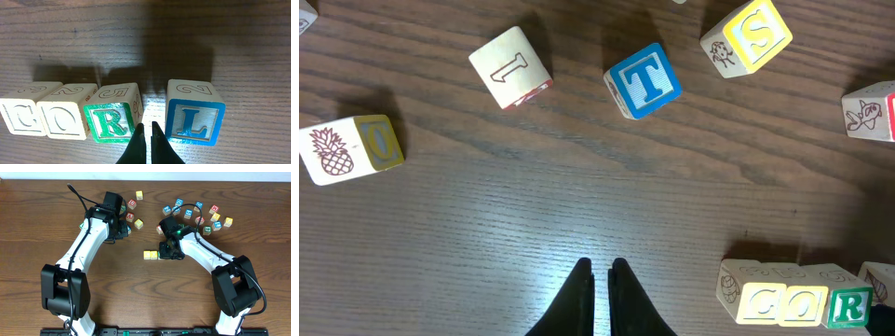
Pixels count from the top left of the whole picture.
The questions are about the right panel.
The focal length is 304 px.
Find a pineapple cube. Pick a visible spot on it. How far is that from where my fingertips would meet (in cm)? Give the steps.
Where the fingertips would meet: pixel (596, 275), depth ≈ 9.5 cm
Pineapple cube: pixel (350, 148), depth ≈ 15.0 cm
Forward = object depth − fingertip depth = 15.0 − 9.5 = 5.5 cm
Right of the fingertips ≈ -12.4 cm
Down from the fingertips ≈ -4.4 cm
Total distance = √(forward² + right² + down²) = √(5.5² + (-12.4)² + (-4.4)²) = 14.3 cm
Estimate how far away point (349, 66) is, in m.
0.17
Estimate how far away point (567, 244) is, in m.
0.20
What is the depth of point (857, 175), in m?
0.21
